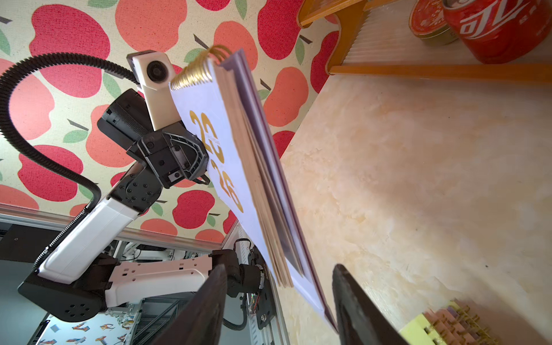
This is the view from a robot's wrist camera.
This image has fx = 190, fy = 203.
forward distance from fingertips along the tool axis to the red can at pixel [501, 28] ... 18.8 cm
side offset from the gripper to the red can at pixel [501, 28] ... right: 24.0 cm
